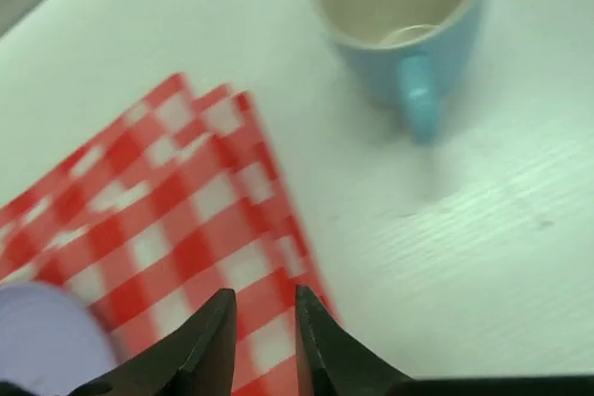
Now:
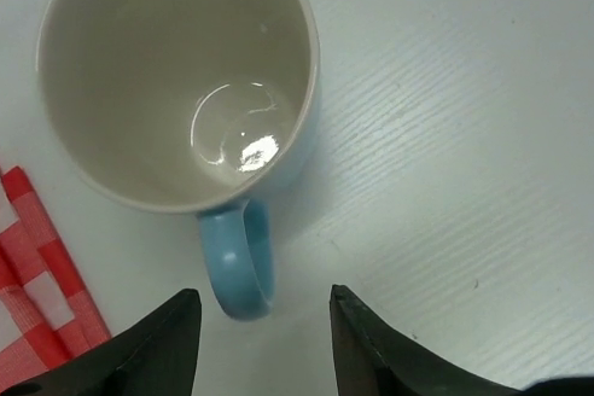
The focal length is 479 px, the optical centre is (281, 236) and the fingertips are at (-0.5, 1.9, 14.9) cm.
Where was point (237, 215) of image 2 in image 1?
[424, 60]
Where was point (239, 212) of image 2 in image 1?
[428, 54]
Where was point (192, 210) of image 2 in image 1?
[385, 49]
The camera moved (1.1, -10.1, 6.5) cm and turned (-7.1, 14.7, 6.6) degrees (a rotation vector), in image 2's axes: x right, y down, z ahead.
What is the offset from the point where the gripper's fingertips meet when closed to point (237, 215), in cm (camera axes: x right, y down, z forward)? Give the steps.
In image 1: (424, 60)
Lens distortion: small
Without the rotation = (424, 60) rotated by (7.1, -14.7, -6.6) degrees = (277, -12)
Parallax in y = -12 − 215 = -227 px
Pixels from centre = -12 − 236 = -248 px
Depth = (focal length × move down − pixels from centre × move ahead) / parallax = (479 × (-10.1) − (-248) × 6.5) / (-227) = (-4837.9 − (-1612)) / (-227) = -3225.9 / (-227) = 14.2 cm
Right of the camera = (x − centre x) × depth / focal length = (237 − 281) × 14.2 / 479 = -1.3 cm
Down from the camera = (y − centre y) × depth / focal length = (215 − 236) × 14.2 / 479 = -0.6 cm
Offset = (right, down, depth) − fingertips = (-1.3, -0.6, 14.2) − (-0.5, 1.9, 14.9) = (-0.8, -2.5, -0.7) cm
Between the fingers? no
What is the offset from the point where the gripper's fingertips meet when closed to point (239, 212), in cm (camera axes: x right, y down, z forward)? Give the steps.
In image 1: (428, 54)
Lens distortion: small
Without the rotation = (428, 54) rotated by (7.1, -14.7, -6.6) degrees = (280, -18)
Parallax in y = -18 − 212 = -230 px
Pixels from centre = -18 − 236 = -254 px
Depth = (focal length × move down − pixels from centre × move ahead) / parallax = (479 × (-10.1) − (-254) × 6.5) / (-230) = (-4837.9 − (-1651)) / (-230) = -3186.9 / (-230) = 13.9 cm
Right of the camera = (x − centre x) × depth / focal length = (239 − 281) × 13.9 / 479 = -1.2 cm
Down from the camera = (y − centre y) × depth / focal length = (212 − 236) × 13.9 / 479 = -0.7 cm
Offset = (right, down, depth) − fingertips = (-1.2, -0.7, 13.9) − (-0.5, 1.9, 14.9) = (-0.7, -2.6, -1.0) cm
Between the fingers? no
